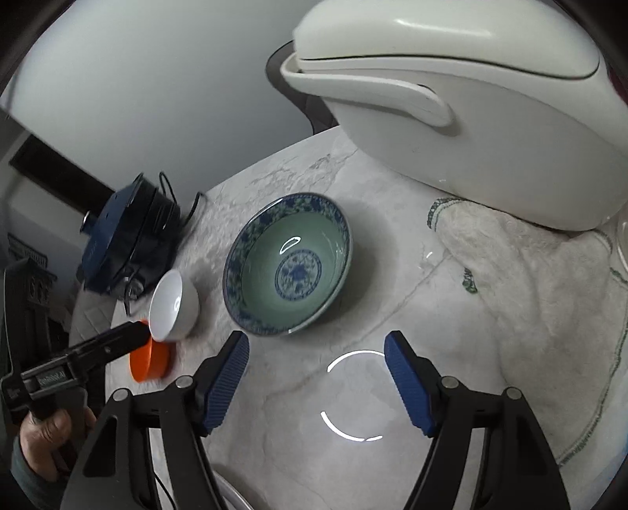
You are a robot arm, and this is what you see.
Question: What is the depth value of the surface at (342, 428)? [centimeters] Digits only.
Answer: 18.2

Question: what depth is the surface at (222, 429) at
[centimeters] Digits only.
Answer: 23.9

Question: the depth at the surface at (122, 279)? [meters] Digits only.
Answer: 0.395

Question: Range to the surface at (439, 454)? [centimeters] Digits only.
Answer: 4.4

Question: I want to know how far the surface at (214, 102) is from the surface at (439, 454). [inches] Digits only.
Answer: 35.8

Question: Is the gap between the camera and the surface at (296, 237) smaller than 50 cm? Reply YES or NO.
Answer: YES.

